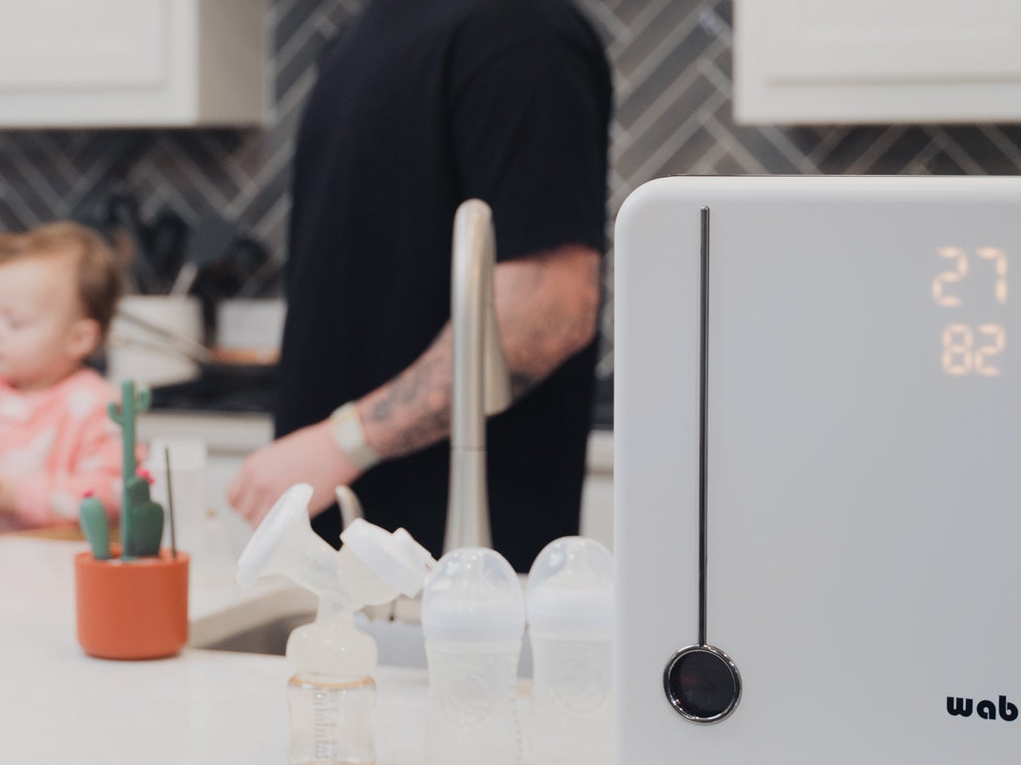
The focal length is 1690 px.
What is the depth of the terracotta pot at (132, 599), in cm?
118.6
